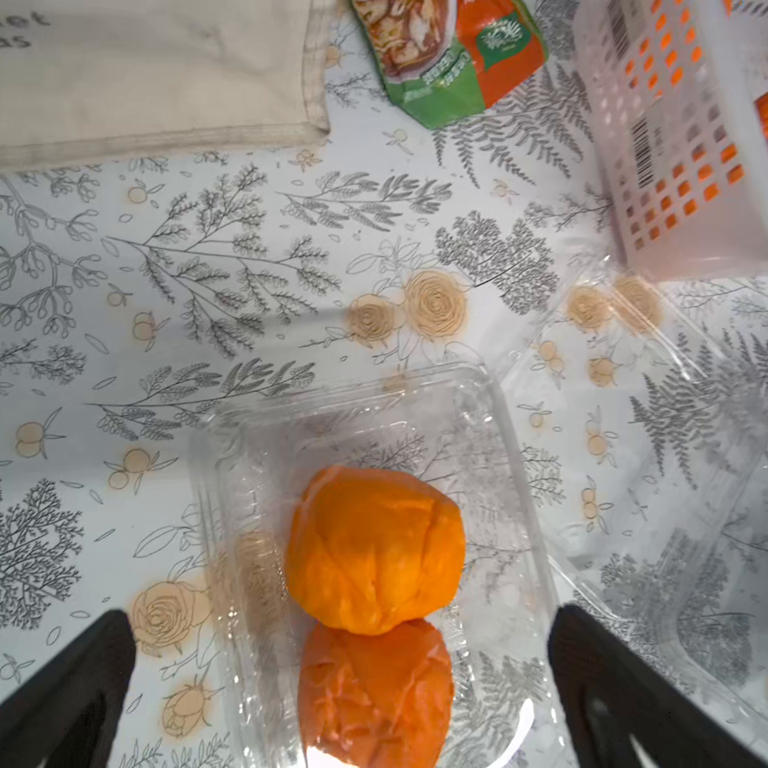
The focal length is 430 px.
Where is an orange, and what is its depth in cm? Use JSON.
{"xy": [379, 542], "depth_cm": 16.6}
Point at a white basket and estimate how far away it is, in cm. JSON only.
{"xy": [678, 65], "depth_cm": 21.7}
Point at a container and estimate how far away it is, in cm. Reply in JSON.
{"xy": [426, 422], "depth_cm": 24.1}
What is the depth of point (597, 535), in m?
0.252
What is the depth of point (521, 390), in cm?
25.8
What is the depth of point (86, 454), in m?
0.201
